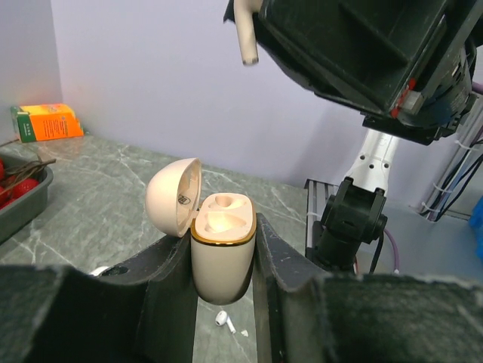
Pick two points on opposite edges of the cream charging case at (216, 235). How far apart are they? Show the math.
True size ≈ 5.2 cm
Endpoints: (171, 164), (248, 285)
Size in pixels = √((248 - 171)² + (285 - 164)²) = 143 px
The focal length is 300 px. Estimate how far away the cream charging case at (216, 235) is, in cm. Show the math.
Depth = focal length × true size / size in pixels = 300 × 5.2 / 143 = 10.9 cm
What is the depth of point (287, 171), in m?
0.767
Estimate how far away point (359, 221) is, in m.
0.422
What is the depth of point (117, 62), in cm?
73.3
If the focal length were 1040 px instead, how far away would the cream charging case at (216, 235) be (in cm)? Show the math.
Depth = focal length × true size / size in pixels = 1040 × 5.2 / 143 = 37.8 cm
